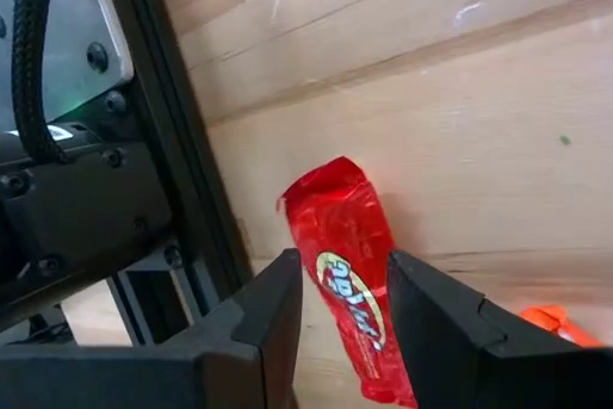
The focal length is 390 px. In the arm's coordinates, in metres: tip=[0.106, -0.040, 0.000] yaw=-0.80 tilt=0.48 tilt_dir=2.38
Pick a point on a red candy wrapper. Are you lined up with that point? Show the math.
Red candy wrapper: pixel (336, 220)
Where the gripper would land: (354, 254)
Gap right in the image ≈ -0.006 m
Gap up in the image ≈ 0.010 m
Image right, in the arm's axes = (cos(yaw), sin(yaw)) = (cos(-0.80), sin(-0.80)) = (0.697, -0.717)
Image up, in the arm's axes = (-sin(yaw), cos(yaw)) = (0.717, 0.697)
Move = gap right · image right + gap up · image up = -0.006 · (0.697, -0.717) + 0.010 · (0.717, 0.697) = (0.003, 0.011) m
New position = tip + move = (0.106, -0.040) + (0.003, 0.011) = (0.109, -0.029) m
Distance to move = √(0.003² + 0.011²) = 0.011 m
Lined up (within 0.02 m)? 0.011 < 0.02, so yes
